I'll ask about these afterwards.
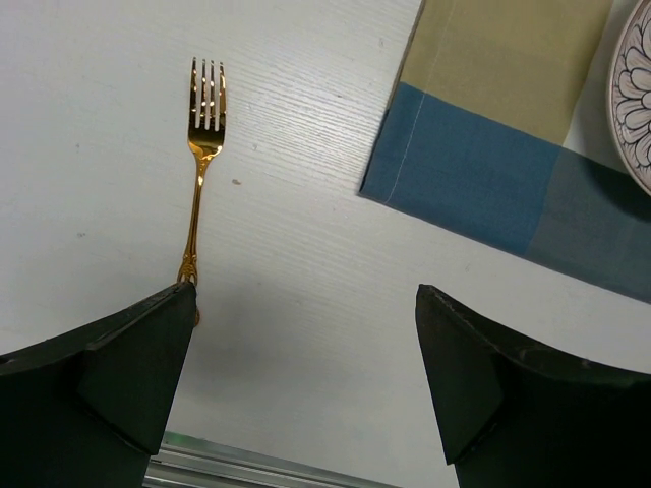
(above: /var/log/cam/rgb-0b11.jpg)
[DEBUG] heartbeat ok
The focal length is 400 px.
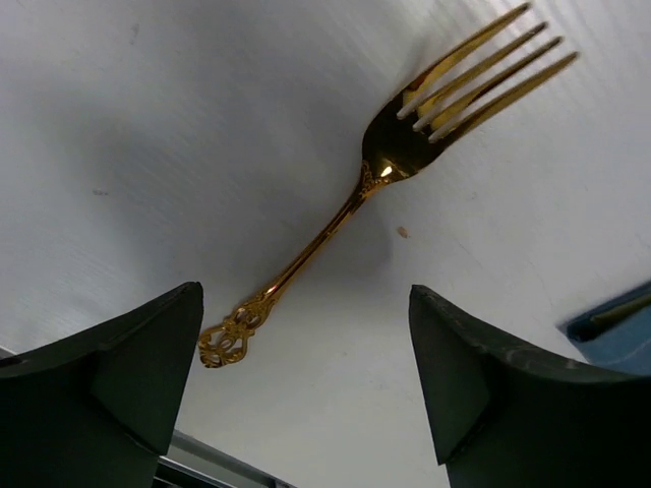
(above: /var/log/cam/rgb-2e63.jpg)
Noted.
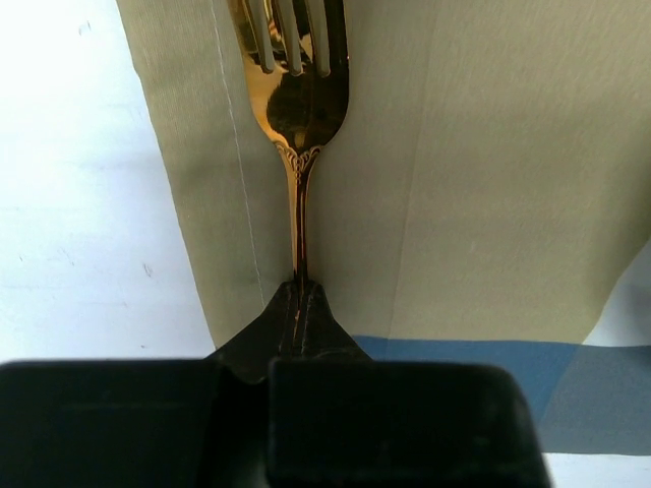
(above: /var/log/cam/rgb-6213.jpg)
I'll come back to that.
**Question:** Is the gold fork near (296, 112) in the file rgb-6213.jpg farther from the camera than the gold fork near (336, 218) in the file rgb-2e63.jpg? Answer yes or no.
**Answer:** No.

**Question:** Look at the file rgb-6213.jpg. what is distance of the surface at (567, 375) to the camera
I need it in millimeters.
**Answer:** 172

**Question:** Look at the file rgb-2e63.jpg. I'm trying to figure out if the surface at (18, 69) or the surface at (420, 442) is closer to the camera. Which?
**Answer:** surface at (18, 69)

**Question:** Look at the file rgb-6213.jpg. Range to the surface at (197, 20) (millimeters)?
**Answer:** 96

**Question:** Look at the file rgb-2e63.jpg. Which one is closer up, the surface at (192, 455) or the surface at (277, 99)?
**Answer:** surface at (277, 99)

